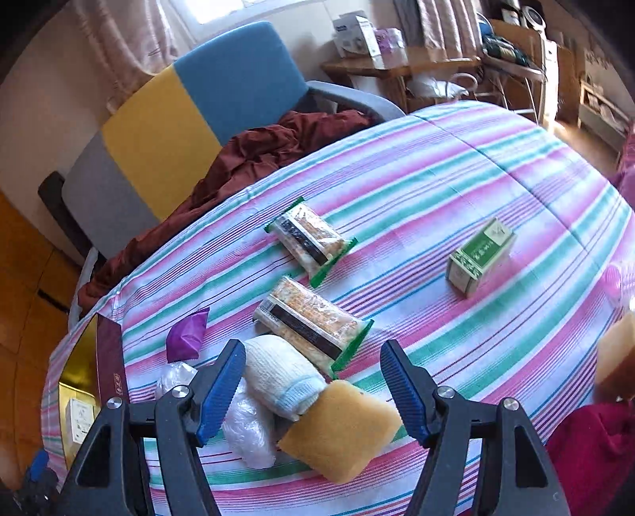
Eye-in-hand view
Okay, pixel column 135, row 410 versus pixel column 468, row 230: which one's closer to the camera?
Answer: Pixel column 135, row 410
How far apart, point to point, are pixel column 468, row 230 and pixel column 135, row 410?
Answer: About 28.0 cm
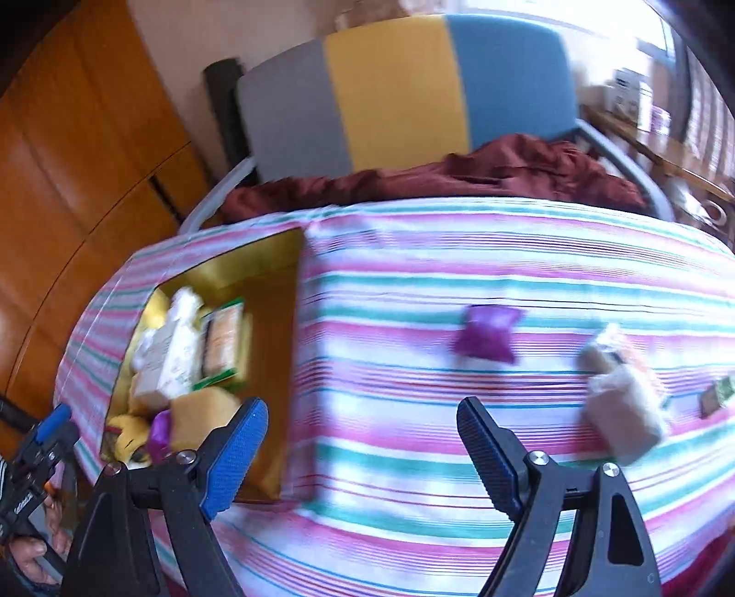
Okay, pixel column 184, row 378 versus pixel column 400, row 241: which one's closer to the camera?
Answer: Pixel column 184, row 378
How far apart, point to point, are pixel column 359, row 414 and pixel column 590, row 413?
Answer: About 19.0 cm
